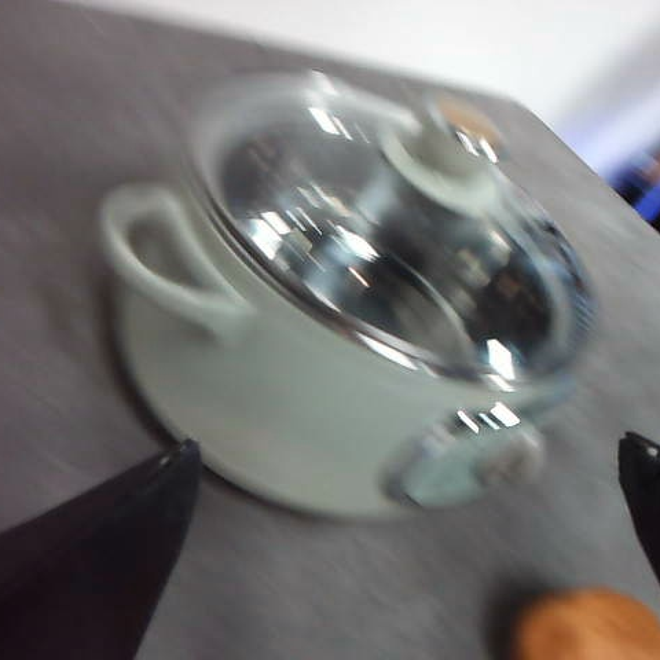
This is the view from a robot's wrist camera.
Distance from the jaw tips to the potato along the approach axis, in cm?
about 13.1 centimeters
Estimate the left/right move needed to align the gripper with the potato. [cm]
right: 9.3 centimeters
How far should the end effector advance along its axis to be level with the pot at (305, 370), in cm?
about 11.5 centimeters
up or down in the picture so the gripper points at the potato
down
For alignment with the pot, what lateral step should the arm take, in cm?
left: 4.2 centimeters
